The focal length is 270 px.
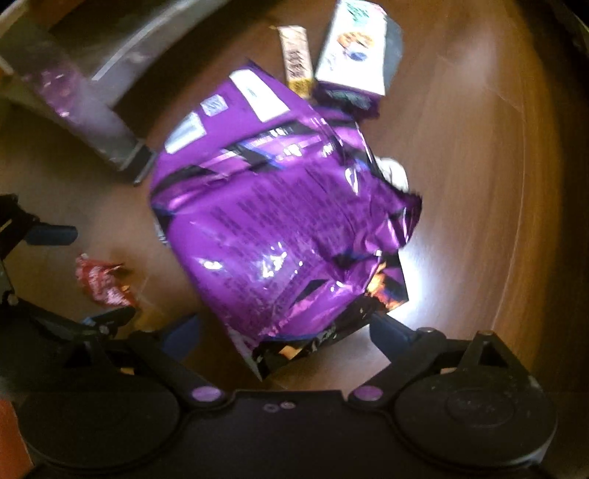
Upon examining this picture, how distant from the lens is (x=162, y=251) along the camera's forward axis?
211mm

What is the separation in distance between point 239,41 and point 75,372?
0.349 metres

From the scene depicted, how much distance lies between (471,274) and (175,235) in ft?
0.752

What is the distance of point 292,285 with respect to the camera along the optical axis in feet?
0.465

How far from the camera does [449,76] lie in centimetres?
23.7

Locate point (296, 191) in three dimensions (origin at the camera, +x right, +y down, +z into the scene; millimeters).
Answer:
(3, -33, 148)

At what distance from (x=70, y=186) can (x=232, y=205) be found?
9.42 inches

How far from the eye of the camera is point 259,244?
0.142 m

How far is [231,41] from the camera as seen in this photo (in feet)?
0.831

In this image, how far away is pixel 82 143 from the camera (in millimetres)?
239

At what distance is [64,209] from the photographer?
22.5 cm

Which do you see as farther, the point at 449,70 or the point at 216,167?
the point at 449,70

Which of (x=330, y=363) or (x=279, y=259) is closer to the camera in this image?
(x=279, y=259)

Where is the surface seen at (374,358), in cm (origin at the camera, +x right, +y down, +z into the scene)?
(6.4, 8.2, 19.1)

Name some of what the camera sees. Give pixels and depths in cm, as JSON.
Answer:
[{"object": "small carton", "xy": [353, 52], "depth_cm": 17.8}, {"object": "purple snack bag", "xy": [280, 228], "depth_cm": 14.4}, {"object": "tan bar wrapper", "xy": [296, 59], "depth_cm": 23.9}, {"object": "red wrapper", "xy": [103, 280], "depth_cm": 18.3}]

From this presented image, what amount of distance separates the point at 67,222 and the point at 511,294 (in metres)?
0.456

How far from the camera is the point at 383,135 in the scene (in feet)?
0.727
